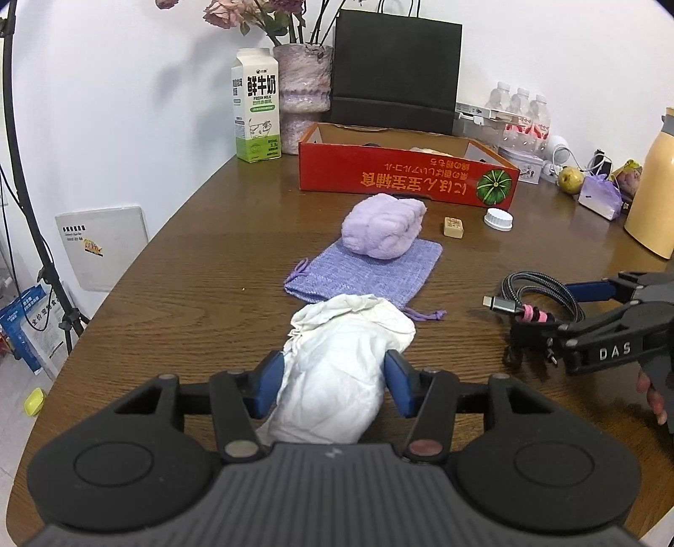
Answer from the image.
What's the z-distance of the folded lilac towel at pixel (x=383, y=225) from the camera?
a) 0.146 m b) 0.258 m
b
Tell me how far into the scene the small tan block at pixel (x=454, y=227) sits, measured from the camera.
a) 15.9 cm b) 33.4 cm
b
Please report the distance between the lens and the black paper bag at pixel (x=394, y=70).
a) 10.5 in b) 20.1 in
b
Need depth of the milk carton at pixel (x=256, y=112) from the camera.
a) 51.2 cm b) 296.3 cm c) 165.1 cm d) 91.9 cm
a
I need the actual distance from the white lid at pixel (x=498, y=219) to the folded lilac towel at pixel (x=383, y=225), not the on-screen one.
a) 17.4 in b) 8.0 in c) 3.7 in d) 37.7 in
b
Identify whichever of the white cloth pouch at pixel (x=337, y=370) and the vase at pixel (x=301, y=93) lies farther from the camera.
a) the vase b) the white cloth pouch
a
